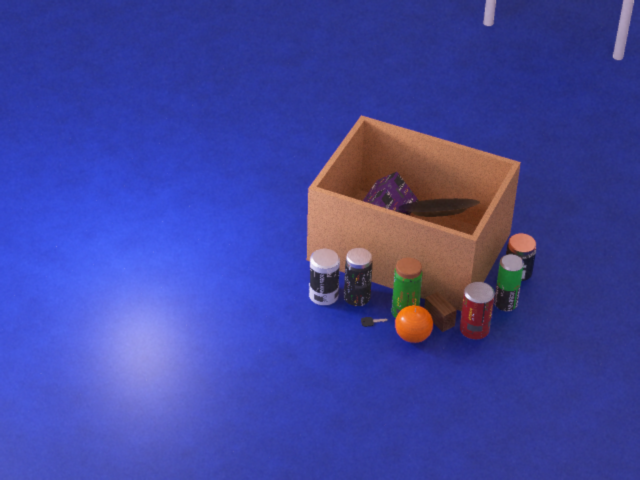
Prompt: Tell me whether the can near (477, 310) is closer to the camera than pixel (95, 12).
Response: yes

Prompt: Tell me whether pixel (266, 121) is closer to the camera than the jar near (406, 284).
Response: no

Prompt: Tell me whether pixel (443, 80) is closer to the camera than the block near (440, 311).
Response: no

